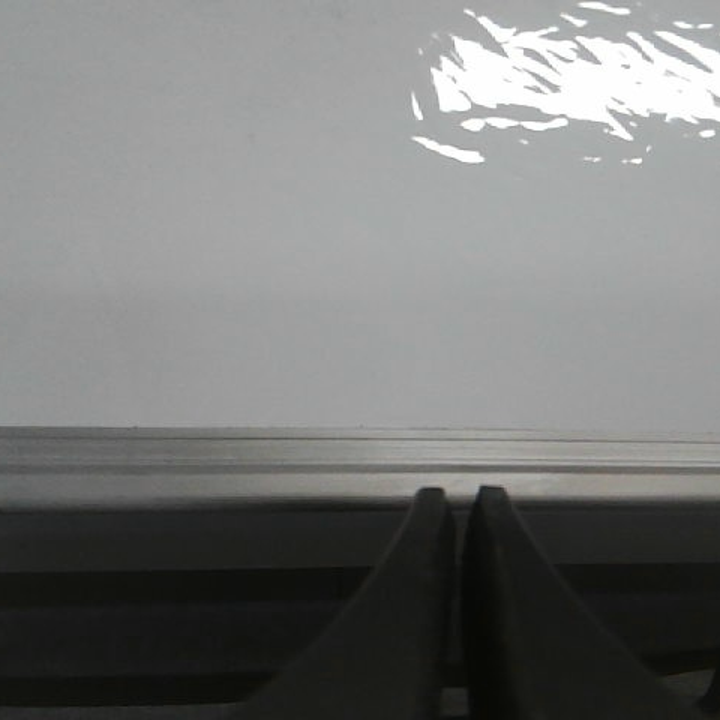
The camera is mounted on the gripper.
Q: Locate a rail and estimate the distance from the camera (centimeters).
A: (464,458), 18.5cm
